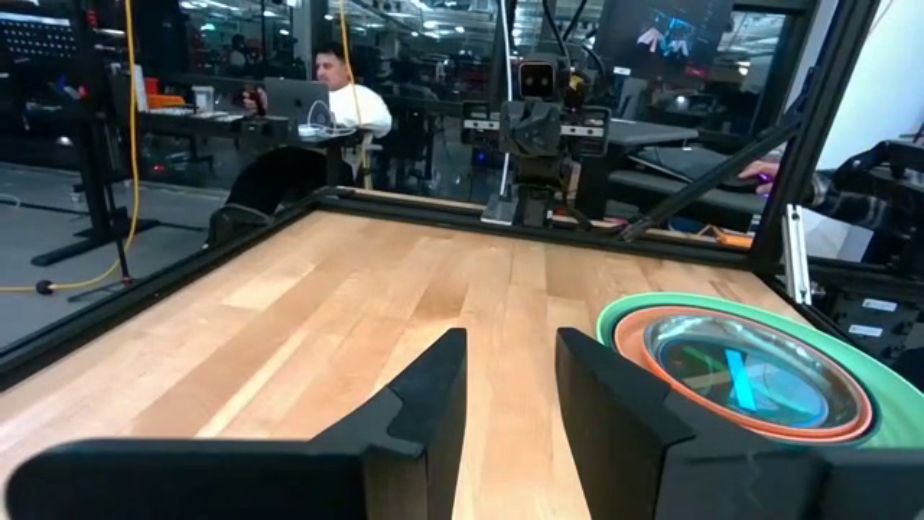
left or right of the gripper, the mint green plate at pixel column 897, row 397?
Right!
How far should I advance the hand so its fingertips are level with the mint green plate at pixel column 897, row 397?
Still 0.225 m.
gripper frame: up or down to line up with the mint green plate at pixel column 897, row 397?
Go down.
